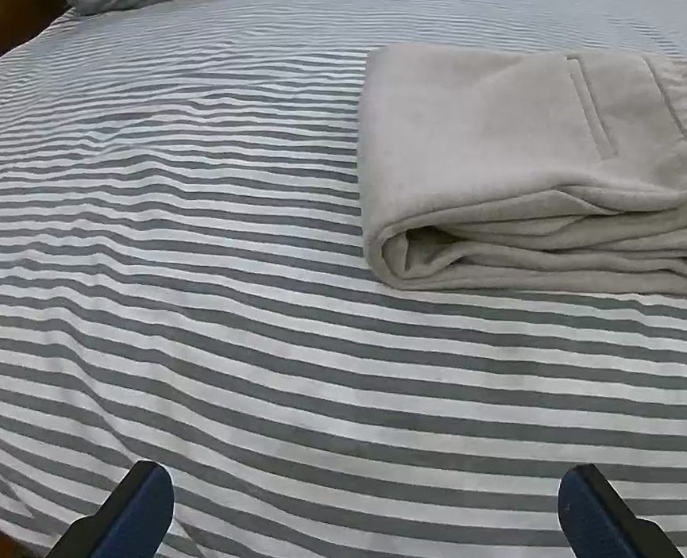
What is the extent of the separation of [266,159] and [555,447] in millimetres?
277

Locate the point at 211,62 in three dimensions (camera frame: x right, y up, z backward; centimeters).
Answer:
(-15.5, 25.7, -52.1)

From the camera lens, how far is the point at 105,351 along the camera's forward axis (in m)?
0.249

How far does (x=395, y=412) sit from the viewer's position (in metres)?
0.216

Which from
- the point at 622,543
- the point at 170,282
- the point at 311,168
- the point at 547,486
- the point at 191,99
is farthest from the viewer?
the point at 191,99

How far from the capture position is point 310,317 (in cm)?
25.5

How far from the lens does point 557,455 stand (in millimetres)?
194

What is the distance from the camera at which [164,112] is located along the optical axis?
1.446 ft

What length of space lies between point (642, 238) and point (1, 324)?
1.343 feet

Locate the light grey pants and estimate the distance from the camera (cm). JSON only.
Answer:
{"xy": [545, 171], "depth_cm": 24.1}

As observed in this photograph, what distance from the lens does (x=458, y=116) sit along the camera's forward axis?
0.967 feet

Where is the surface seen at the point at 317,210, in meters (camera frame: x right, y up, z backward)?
(-0.017, 0.044, -0.311)

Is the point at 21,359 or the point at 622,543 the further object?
the point at 21,359

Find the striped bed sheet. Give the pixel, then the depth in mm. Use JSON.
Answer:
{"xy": [203, 267], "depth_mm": 285}

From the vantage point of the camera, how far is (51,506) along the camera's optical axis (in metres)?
0.194

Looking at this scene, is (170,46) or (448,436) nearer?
(448,436)

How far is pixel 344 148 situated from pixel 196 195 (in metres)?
0.114

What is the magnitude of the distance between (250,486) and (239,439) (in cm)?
2.4

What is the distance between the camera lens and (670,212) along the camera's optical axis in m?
0.242
